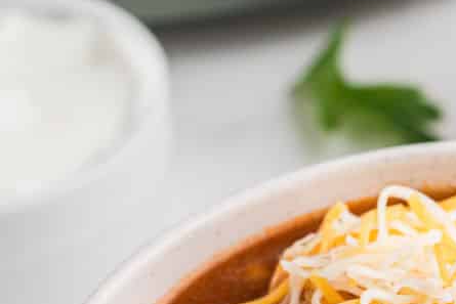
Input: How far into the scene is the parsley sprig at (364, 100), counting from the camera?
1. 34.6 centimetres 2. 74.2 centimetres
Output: 2
